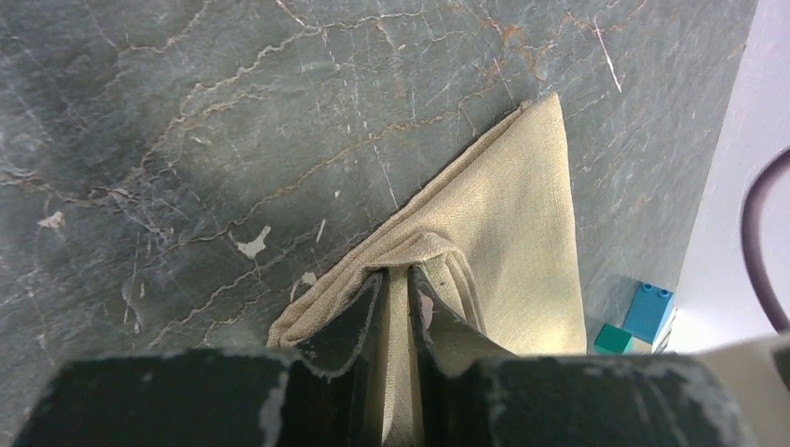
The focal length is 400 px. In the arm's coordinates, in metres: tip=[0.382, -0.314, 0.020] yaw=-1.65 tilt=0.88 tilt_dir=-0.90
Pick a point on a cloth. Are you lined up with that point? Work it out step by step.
Cloth: at (483, 228)
Going straight down, the gripper lands at: (378, 266)
Offset right in the picture: about 0.055 m
Offset up in the picture: about 0.004 m
Picture right, in the arm's axes = (cos(yaw), sin(yaw)) = (cos(-1.65), sin(-1.65)) = (-0.079, -0.997)
Picture up, in the arm's axes = (-sin(yaw), cos(yaw)) = (0.997, -0.079)
Move = offset right * picture right + offset up * picture up = 0.055 * (-0.079, -0.997) + 0.004 * (0.997, -0.079) = (0.000, -0.055) m
Target = tip + move = (0.382, -0.314) + (0.000, -0.055) = (0.382, -0.369) m
Length of the move = sqrt(0.000^2 + (-0.055)^2) = 0.055 m
Lined up (within 0.02 m)? 0.055 >= 0.02, so no
